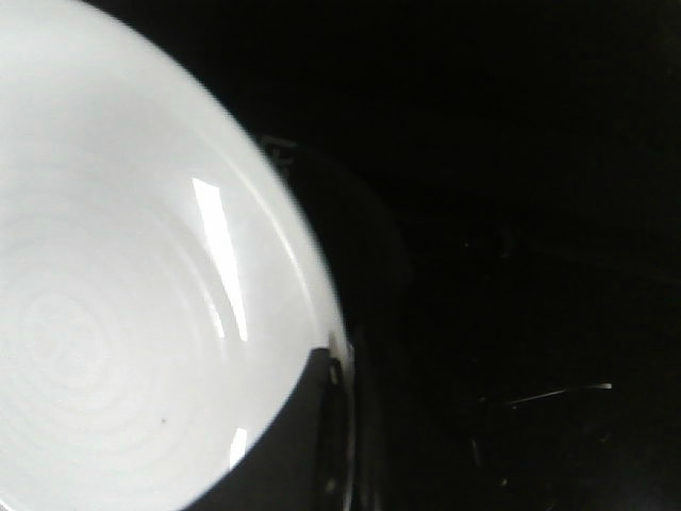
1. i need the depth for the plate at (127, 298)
6 inches.
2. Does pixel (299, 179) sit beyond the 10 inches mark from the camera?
Nope.
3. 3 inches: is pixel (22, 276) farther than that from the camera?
Yep.
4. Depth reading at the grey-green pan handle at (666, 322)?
Not in the image.
